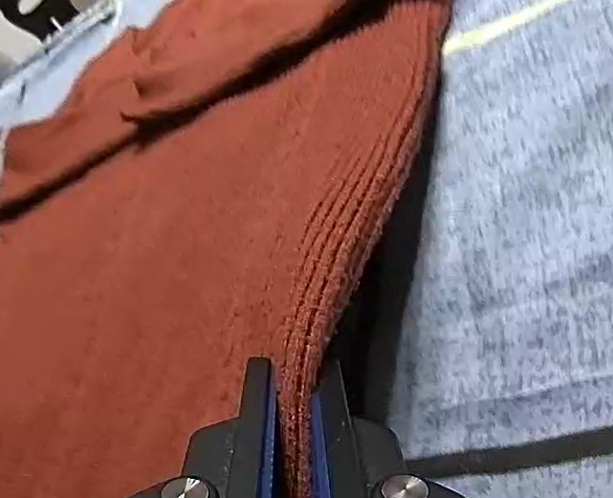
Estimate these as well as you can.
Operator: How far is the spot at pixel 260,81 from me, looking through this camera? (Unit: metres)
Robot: Maybe 0.274 m.
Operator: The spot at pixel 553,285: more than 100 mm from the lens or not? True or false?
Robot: true
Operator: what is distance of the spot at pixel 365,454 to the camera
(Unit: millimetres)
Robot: Estimated at 93 mm.
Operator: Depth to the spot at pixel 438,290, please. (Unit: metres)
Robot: Looks like 0.158 m.
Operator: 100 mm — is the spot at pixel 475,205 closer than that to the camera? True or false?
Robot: false
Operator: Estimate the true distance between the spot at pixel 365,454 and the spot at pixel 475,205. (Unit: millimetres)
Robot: My estimate is 94 mm.
